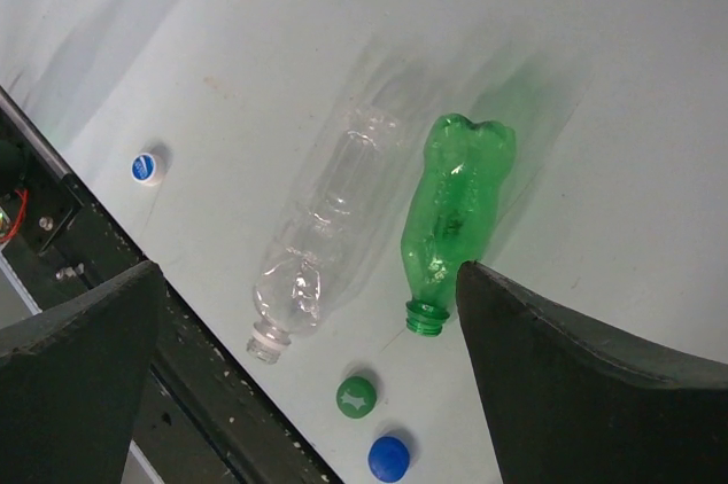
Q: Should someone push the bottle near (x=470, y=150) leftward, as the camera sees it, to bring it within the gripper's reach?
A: Yes
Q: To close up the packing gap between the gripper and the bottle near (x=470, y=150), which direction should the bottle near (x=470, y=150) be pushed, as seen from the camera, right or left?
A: Left
